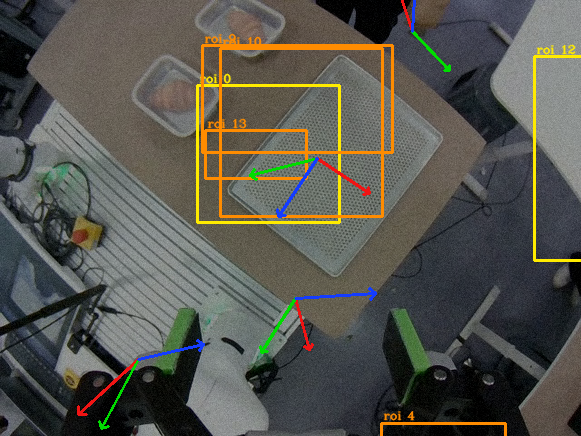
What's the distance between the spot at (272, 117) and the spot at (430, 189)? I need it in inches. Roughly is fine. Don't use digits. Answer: fifteen inches
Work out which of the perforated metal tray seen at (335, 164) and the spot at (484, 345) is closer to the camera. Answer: the perforated metal tray seen at (335, 164)
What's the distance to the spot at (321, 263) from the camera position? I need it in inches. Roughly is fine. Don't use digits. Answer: twenty-eight inches
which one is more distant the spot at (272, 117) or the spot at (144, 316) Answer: the spot at (144, 316)
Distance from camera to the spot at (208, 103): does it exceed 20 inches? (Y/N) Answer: Y
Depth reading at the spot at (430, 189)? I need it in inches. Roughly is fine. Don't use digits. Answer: twenty-seven inches
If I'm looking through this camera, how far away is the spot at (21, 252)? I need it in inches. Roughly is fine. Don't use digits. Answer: thirty-two inches
